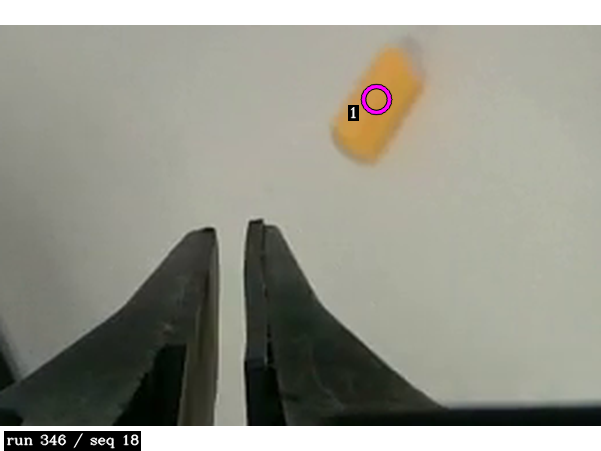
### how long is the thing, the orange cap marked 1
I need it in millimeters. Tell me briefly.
around 55 millimetres

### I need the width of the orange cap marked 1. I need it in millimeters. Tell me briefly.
Maybe 24 millimetres.

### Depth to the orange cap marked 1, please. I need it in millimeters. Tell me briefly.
Estimated at 359 millimetres.

